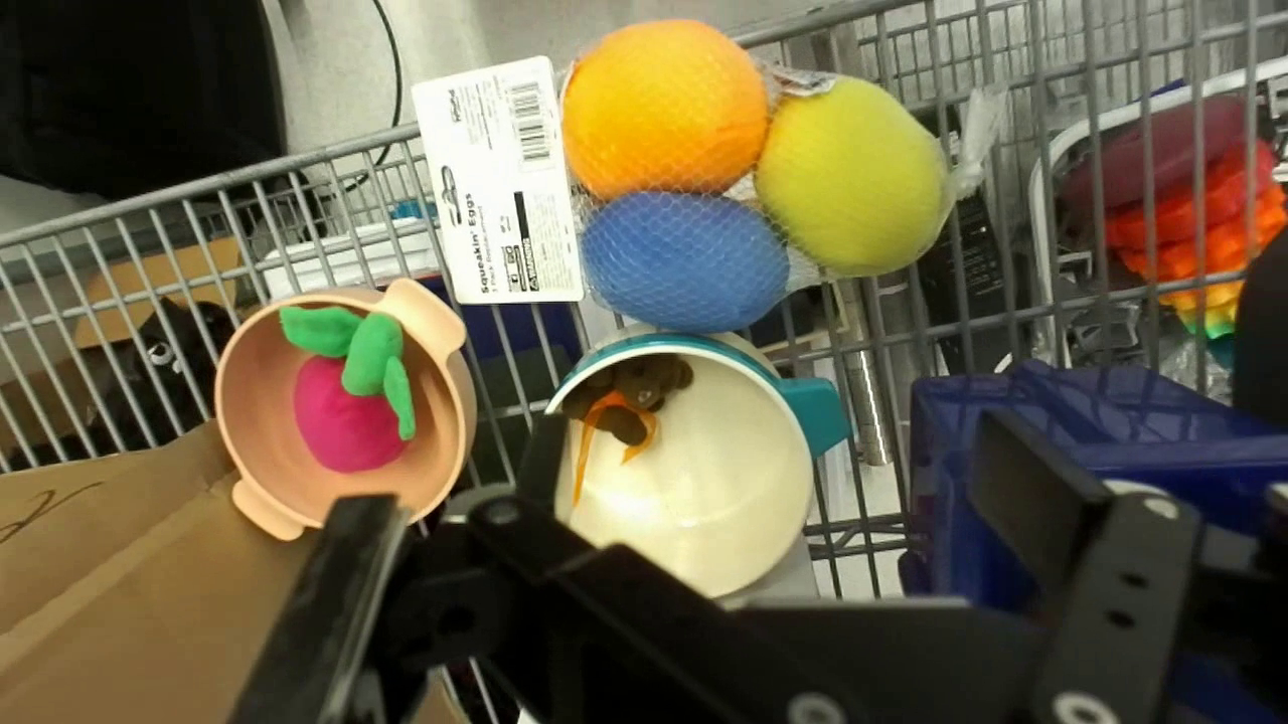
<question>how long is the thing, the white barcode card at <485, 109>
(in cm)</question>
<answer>10.5 cm</answer>
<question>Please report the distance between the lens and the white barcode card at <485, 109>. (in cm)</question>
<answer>32.0 cm</answer>
